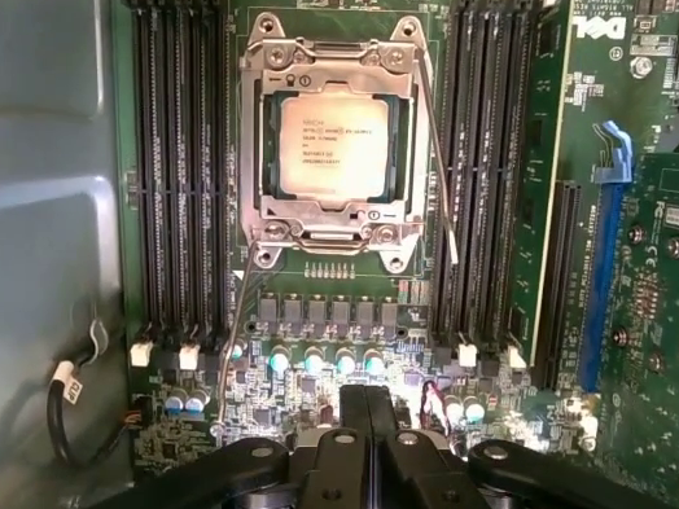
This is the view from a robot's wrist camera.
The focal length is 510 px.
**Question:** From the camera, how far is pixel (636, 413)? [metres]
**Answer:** Roughly 0.192 metres.

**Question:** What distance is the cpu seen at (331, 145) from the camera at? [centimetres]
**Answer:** Roughly 20.1 centimetres.

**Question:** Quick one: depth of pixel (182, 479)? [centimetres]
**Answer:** Roughly 9.6 centimetres.

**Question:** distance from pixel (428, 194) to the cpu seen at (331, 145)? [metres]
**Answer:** Roughly 0.045 metres.

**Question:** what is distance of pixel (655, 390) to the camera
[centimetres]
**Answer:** Roughly 18.2 centimetres.

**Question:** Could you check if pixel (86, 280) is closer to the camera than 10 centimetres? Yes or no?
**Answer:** No.

